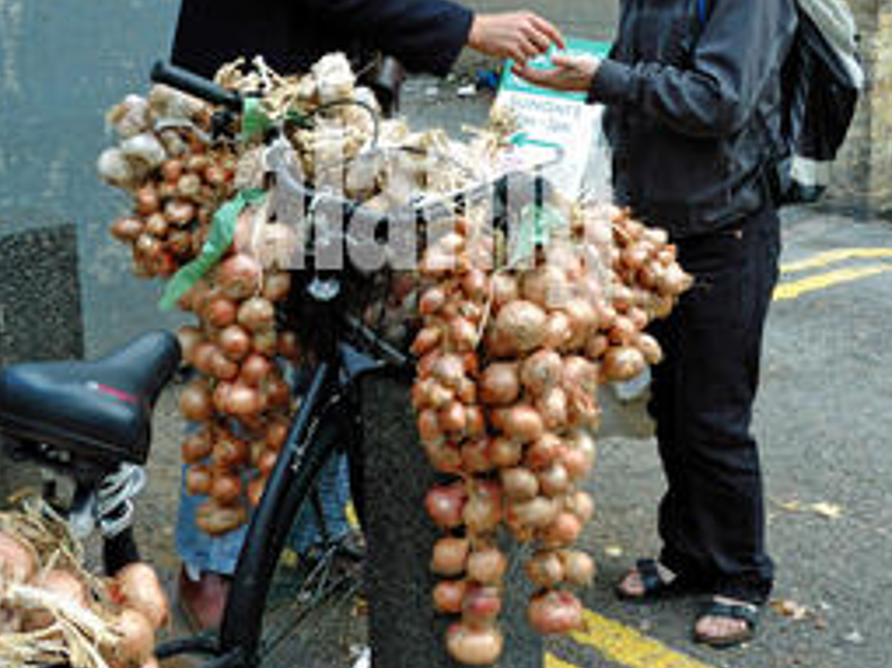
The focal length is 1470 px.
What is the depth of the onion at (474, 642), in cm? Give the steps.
Edge pixels: (445, 644), (504, 644)
Physical span: about 11.3 cm
Apparent span = 504 - 445 = 59 px
Distance = focal length * physical span / apparent span = 1470 * 11.3 / 59 = 281.5 cm
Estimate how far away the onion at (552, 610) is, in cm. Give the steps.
Edge pixels: (528, 611), (583, 611)
Physical span: about 10.4 cm
Apparent span = 583 - 528 = 55 px
Distance = focal length * physical span / apparent span = 1470 * 10.4 / 55 = 278.0 cm
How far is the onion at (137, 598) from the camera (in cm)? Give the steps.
Edge pixels: (153, 568), (153, 629)
Physical span: about 9.5 cm
Apparent span = 629 - 568 = 61 px
Distance = focal length * physical span / apparent span = 1470 * 9.5 / 61 = 228.9 cm
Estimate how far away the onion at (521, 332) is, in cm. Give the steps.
Edge pixels: (518, 299), (518, 357)
Physical span: about 10.2 cm
Apparent span = 357 - 299 = 58 px
Distance = focal length * physical span / apparent span = 1470 * 10.2 / 58 = 258.5 cm
